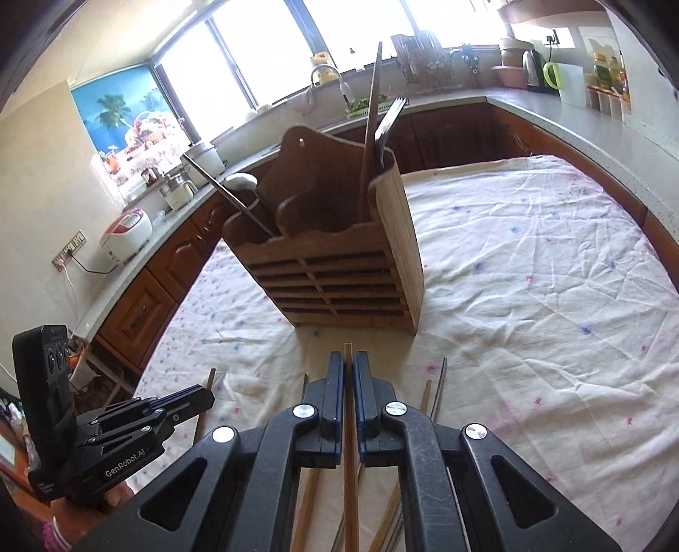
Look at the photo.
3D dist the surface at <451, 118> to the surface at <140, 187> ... 187 cm
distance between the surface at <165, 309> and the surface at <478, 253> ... 117 cm
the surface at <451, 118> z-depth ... 86 cm
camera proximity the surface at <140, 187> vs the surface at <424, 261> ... the surface at <424, 261>
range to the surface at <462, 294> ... 23 cm
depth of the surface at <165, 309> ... 95 cm
